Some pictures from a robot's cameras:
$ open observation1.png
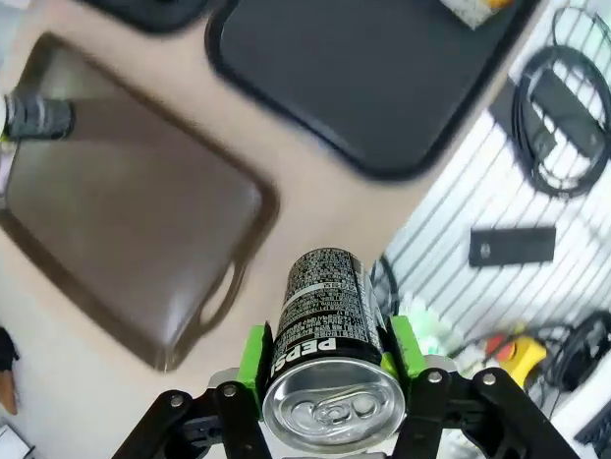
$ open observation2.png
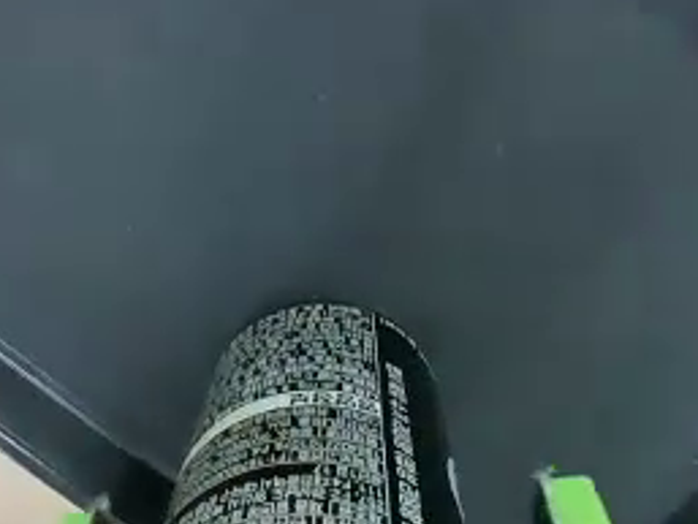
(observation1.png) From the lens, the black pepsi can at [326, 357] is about 4.1 in away.
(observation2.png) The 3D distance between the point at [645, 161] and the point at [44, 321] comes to 5.7 in.
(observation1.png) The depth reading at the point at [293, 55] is 12.6 in.
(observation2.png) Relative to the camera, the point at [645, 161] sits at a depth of 8.6 in.
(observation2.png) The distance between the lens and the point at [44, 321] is 8.8 in.
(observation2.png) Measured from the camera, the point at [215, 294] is 8.8 in away.
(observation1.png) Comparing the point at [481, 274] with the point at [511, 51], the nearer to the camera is the point at [511, 51].
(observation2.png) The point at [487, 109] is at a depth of 8.4 in.
